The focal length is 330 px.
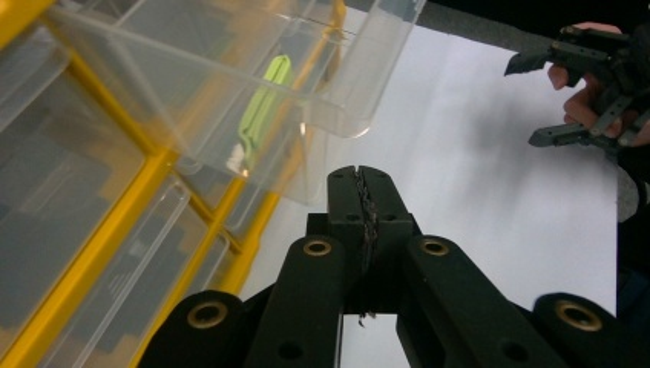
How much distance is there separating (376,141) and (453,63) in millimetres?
180

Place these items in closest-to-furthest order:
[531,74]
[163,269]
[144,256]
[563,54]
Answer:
[144,256], [163,269], [563,54], [531,74]

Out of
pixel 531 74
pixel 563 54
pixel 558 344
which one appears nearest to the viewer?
pixel 558 344

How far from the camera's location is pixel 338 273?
0.067 metres

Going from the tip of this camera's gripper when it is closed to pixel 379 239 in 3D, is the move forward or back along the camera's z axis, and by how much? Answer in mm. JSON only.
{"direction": "back", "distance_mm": 31}

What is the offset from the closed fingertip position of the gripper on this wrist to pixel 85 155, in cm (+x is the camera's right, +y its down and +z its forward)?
(-10.5, -1.9, 1.8)

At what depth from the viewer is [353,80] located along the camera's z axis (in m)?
0.089

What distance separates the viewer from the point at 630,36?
0.311 meters

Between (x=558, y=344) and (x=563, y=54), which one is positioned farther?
(x=563, y=54)

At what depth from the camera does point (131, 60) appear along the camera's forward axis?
0.100m

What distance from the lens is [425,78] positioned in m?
0.469

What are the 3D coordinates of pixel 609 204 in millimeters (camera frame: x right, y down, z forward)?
(335, 24, 389)

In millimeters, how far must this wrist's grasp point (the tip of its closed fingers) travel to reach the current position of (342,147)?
311

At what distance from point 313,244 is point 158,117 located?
0.092m

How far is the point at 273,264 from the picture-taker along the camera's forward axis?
14.02 inches

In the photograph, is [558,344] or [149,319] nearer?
[558,344]

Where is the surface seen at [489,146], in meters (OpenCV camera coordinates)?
(0.210, -0.048, 0.422)

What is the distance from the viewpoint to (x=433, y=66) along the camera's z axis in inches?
18.86

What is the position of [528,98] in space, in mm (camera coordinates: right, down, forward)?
(279, -117, 455)

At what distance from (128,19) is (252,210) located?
0.244 metres

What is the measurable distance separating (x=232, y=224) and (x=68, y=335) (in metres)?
0.134

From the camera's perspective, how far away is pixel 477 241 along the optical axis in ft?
1.210

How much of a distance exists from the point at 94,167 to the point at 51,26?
2.31 inches

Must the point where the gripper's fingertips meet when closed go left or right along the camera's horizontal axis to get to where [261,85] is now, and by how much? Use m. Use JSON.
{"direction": "left", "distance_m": 0.026}

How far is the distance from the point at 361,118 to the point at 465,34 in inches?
53.96

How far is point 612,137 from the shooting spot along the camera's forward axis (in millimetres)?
295

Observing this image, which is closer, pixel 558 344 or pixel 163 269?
pixel 558 344
